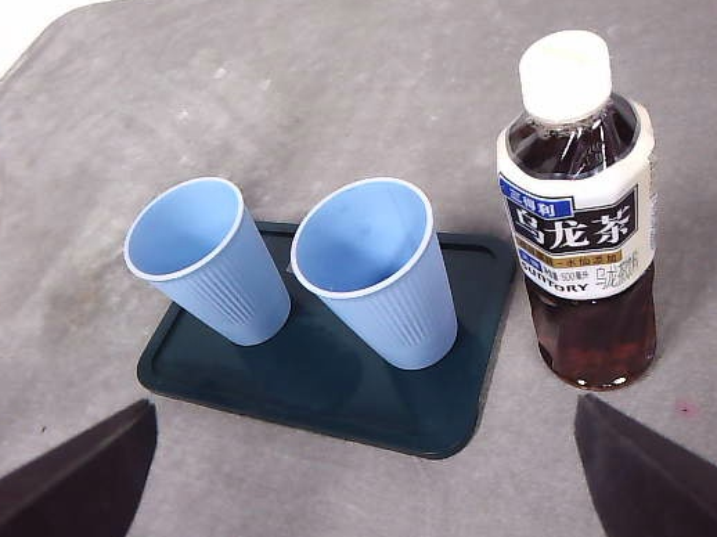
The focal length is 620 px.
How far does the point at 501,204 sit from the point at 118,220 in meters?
0.38

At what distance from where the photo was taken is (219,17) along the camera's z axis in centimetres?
79.2

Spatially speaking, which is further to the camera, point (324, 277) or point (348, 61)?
point (348, 61)

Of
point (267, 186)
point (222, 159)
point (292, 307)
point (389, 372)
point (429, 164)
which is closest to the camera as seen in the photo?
point (389, 372)

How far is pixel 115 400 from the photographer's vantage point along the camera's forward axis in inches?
19.01

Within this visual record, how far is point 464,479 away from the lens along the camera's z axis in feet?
1.18

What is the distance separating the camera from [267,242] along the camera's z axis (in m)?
0.53

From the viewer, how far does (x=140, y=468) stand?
0.12 m

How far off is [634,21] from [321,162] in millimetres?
293

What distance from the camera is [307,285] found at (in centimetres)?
33.8

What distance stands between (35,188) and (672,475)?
0.75 metres

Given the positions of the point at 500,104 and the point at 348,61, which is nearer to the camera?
the point at 500,104

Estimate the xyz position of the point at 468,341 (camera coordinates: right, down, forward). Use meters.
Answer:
(0.072, 0.047, 0.405)

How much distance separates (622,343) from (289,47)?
51.2cm

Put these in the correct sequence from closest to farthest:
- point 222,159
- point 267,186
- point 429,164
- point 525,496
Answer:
point 525,496 → point 429,164 → point 267,186 → point 222,159

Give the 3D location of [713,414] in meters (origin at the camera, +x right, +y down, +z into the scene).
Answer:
(0.190, 0.078, 0.334)

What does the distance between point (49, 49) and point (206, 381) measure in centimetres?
69.8

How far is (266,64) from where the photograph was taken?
69.1 centimetres

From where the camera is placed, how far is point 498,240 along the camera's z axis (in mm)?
442

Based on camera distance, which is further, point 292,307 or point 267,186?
point 267,186

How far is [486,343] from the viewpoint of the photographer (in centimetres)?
39.8

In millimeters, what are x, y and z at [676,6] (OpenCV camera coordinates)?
(266, -220, 522)

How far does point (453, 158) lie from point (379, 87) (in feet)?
0.44
